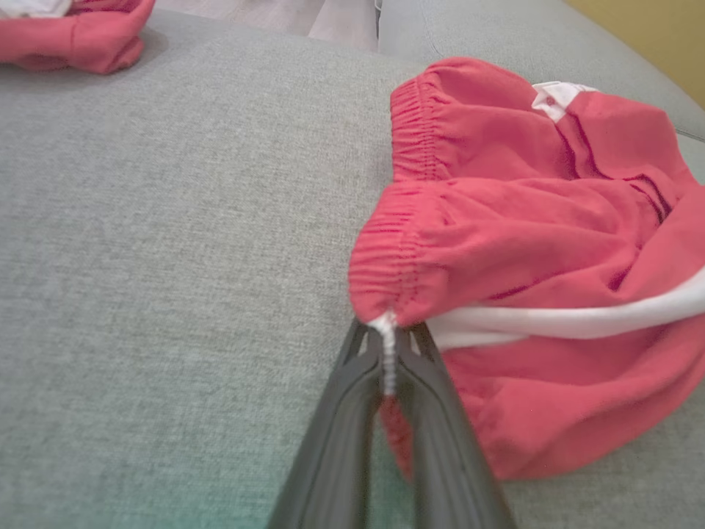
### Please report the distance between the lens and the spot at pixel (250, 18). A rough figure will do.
56 in

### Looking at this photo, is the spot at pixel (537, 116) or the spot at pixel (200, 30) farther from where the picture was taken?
The spot at pixel (200, 30)

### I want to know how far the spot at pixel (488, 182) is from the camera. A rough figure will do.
5 in

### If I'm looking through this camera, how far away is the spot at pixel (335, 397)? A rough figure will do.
3 in

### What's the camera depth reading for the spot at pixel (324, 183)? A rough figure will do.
6 in

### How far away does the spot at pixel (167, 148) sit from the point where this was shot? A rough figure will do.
6 in

